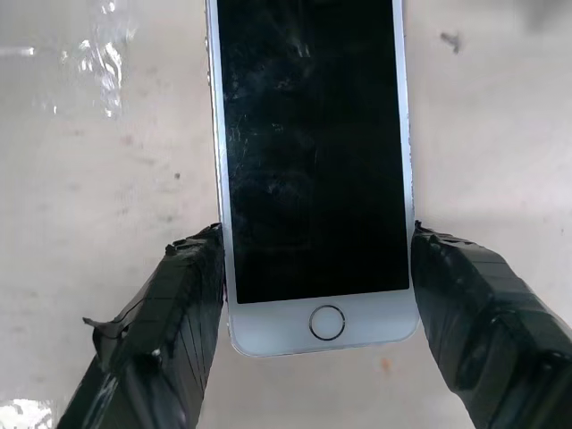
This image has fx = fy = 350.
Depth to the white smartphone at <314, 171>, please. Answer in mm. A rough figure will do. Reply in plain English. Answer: Roughly 95 millimeters from the viewpoint.
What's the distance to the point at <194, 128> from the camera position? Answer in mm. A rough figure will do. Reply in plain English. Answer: Approximately 111 millimeters.
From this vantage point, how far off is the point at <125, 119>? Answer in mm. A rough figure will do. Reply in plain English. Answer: 110 millimeters.
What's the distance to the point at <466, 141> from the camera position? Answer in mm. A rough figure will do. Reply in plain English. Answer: 119 millimeters or so.
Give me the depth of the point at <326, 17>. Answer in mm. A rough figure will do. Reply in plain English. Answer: 94 millimeters.
